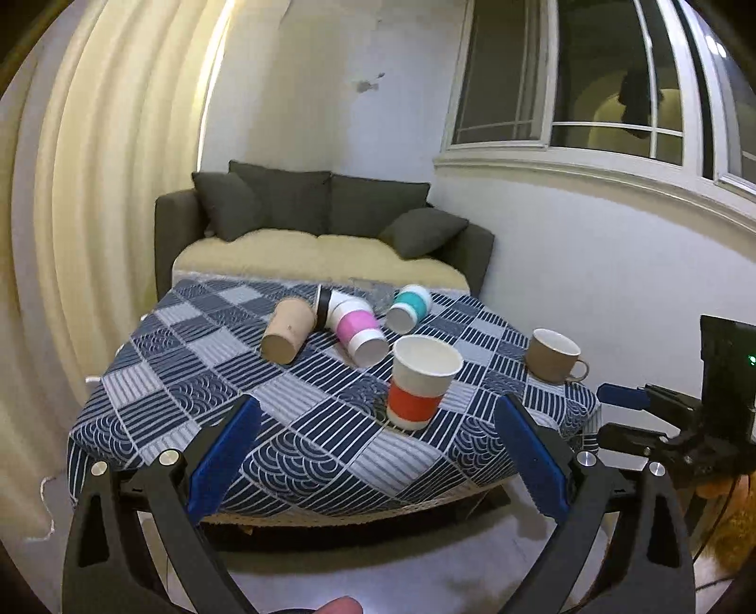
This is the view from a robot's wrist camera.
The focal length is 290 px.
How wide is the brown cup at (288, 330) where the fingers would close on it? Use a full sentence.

Measured across, the brown cup at (288, 330) comes to 5.8 cm.

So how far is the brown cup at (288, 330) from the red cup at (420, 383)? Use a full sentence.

The 3D distance between the brown cup at (288, 330) and the red cup at (420, 383) comes to 19.3 cm.

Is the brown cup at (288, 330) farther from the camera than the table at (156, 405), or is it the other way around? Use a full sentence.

Of the brown cup at (288, 330) and the table, the more remote from the camera is the brown cup.

